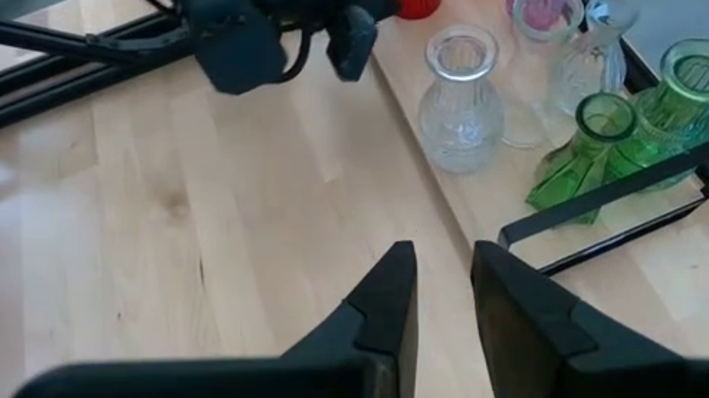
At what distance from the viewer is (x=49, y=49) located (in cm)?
53.9

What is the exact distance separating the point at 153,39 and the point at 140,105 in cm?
8.6

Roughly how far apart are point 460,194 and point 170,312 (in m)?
0.300

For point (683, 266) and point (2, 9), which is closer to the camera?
point (683, 266)

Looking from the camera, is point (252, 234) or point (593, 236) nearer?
point (593, 236)

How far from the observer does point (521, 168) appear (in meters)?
0.407

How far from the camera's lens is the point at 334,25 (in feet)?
1.248

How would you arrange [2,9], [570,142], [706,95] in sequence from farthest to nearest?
[2,9] > [570,142] > [706,95]

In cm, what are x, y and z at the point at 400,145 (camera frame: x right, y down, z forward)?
(5.0, -5.7, 49.3)

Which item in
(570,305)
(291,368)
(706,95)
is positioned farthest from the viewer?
(706,95)

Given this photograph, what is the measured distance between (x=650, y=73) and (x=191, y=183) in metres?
0.496

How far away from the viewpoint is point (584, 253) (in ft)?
1.230

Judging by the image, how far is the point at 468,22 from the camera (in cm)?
48.8

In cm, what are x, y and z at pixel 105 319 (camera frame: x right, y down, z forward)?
(-24.2, 11.8, 47.7)

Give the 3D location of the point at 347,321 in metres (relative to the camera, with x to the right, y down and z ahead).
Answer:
(-0.001, 0.018, 0.070)

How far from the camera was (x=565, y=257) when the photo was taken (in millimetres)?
371

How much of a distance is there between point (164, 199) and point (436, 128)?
1.037 ft

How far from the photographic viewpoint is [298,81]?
55.6 cm

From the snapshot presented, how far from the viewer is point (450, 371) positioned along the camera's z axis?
15.51 inches

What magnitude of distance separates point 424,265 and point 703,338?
0.240m

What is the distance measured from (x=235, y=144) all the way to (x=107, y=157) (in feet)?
0.513

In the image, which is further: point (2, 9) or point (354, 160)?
point (2, 9)

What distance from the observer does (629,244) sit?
40.4 centimetres
